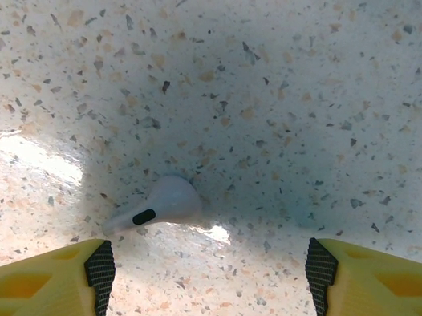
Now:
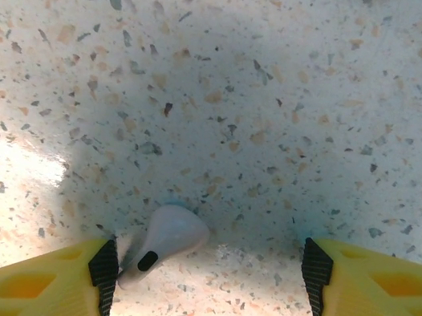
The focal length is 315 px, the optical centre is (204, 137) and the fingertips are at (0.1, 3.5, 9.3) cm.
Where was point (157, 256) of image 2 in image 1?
[154, 215]
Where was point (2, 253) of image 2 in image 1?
[15, 219]
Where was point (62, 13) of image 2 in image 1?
out of view
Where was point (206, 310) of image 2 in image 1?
[201, 276]
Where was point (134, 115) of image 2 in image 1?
[135, 92]
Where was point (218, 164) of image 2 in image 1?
[211, 137]
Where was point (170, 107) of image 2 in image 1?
[168, 84]
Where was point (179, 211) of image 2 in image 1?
[176, 182]
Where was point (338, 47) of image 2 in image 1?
[318, 31]
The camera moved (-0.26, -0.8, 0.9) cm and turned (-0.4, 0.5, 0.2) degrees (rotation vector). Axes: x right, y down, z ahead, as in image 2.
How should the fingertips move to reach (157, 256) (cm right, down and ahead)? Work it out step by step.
Same point in image 1: (154, 215)
Lens distortion: small
Without the rotation = (154, 215) rotated by (0.4, -0.5, -0.2) degrees = (152, 213)
Disparity in y = 213 - 256 = -43 px
Pixels from centre = 213 - 137 = 76 px
Depth = (focal length * move down - pixels from centre * move ahead) / disparity = (315 * (-0.8) - 76 * 0.9) / (-43) = (-252 - 68.4) / (-43) = -320.4 / (-43) = 7.5 cm
Right of the camera = (x - centre x) * depth / focal length = (157 - 204) * 7.5 / 315 = -1.1 cm
Down from the camera = (y - centre y) * depth / focal length = (256 - 137) * 7.5 / 315 = 2.8 cm
From the fingertips = (right, down, depth) - fingertips = (-1.1, 2.8, 7.5) - (0.1, 3.5, 9.3) = (-1.2, -0.7, -1.8) cm
Is that point where the fingertips would close? maybe
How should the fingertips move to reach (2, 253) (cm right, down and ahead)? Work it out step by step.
Same point in image 1: (15, 219)
Lens distortion: small
Without the rotation = (15, 219) rotated by (0.4, -0.5, -0.2) degrees = (12, 218)
Disparity in y = 218 - 253 = -35 px
Pixels from centre = 218 - 137 = 81 px
Depth = (focal length * move down - pixels from centre * move ahead) / disparity = (315 * (-0.8) - 81 * 0.9) / (-35) = (-252 - 72.9) / (-35) = -324.9 / (-35) = 9.3 cm
Right of the camera = (x - centre x) * depth / focal length = (2 - 204) * 9.3 / 315 = -6.0 cm
Down from the camera = (y - centre y) * depth / focal length = (253 - 137) * 9.3 / 315 = 3.4 cm
From the fingertips = (right, down, depth) - fingertips = (-6.0, 3.4, 9.3) - (0.1, 3.5, 9.3) = (-6.1, -0.1, 0.0) cm
Is that point where the fingertips would close? no
